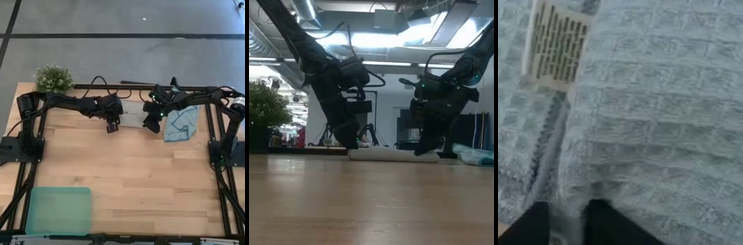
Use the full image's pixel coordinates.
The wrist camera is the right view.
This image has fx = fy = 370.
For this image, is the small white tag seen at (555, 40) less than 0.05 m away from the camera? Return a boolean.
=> false
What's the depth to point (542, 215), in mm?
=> 89 mm
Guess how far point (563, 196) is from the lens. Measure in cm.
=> 10.3 cm
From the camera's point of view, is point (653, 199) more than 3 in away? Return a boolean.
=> true
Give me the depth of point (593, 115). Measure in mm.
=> 104 mm
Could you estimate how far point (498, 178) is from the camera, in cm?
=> 10.9 cm
